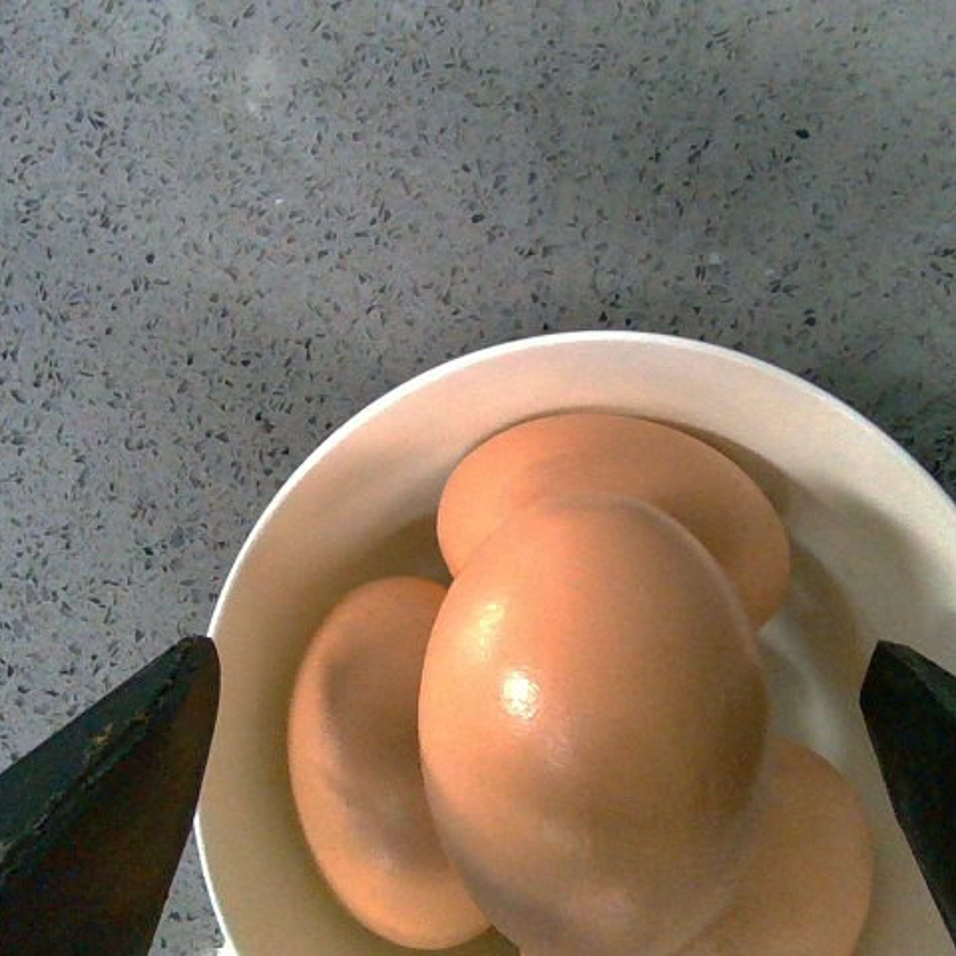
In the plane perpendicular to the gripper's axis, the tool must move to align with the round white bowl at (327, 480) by 2.9 cm left and 0.9 cm up.
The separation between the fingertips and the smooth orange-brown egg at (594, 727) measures 1.7 cm.
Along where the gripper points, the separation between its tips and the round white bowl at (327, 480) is 3.1 cm.
